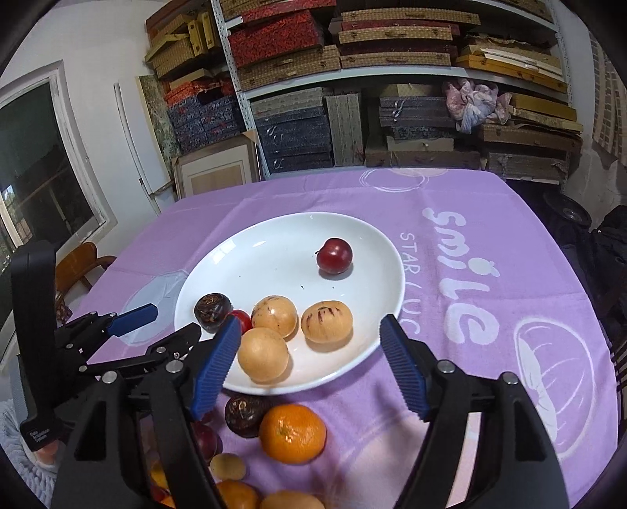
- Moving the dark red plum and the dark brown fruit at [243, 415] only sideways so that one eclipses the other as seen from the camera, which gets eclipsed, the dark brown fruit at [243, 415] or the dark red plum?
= the dark red plum
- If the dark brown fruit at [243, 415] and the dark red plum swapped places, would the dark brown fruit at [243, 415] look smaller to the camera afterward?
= yes
